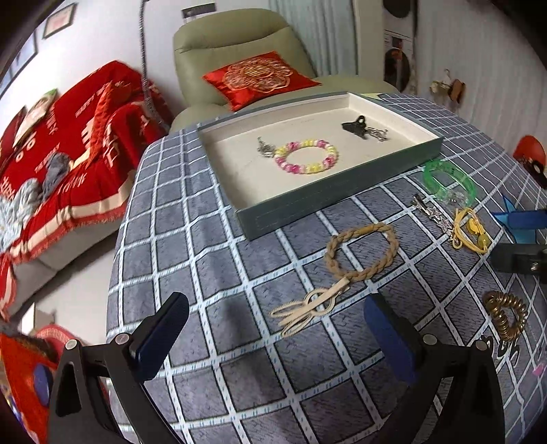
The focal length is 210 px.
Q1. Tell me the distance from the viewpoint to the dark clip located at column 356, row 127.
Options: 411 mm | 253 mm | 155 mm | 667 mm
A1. 253 mm

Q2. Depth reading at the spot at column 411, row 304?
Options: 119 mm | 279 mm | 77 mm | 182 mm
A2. 119 mm

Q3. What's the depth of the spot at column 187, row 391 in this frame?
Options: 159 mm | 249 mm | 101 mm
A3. 101 mm

